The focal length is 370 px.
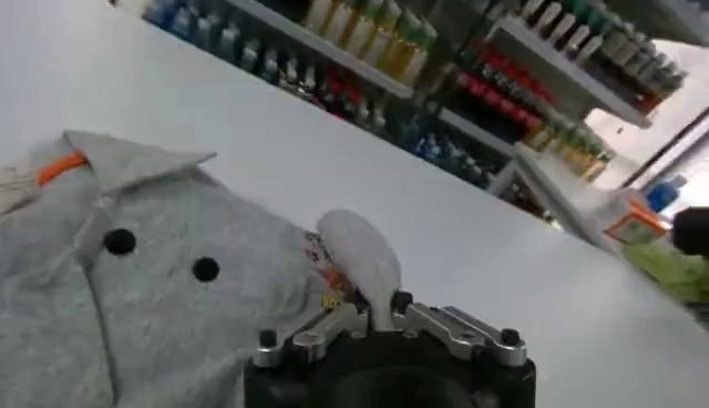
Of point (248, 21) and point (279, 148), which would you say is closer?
point (279, 148)

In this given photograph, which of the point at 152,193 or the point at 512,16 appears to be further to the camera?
the point at 512,16

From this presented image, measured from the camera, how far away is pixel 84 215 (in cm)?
22.1

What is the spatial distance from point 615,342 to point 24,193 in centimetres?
63.3

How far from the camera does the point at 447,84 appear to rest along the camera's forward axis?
3.927ft

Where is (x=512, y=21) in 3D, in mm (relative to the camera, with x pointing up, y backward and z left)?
(601, -1165, -504)

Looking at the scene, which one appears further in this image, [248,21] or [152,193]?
[248,21]

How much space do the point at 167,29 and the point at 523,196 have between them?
1.527 metres

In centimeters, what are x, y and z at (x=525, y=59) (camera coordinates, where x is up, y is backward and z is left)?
(64.7, -157.2, -73.6)

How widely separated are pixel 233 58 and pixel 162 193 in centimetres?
105.9

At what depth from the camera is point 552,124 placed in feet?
4.736

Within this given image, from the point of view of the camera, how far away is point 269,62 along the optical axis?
3.956 ft

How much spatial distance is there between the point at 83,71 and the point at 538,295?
550 mm

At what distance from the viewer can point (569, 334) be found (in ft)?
1.418

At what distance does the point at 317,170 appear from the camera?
0.410 m

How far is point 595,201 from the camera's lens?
46.98 inches

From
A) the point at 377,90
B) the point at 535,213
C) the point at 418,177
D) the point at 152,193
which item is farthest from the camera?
the point at 535,213

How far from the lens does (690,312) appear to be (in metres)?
0.813

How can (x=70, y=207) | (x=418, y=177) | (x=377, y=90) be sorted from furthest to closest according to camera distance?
(x=377, y=90) > (x=418, y=177) > (x=70, y=207)

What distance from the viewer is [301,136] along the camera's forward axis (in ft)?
1.470

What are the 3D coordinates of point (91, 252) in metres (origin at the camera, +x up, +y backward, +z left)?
(-0.025, -0.207, 0.151)

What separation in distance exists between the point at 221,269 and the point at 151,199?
0.073 metres

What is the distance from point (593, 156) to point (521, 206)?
0.355 m
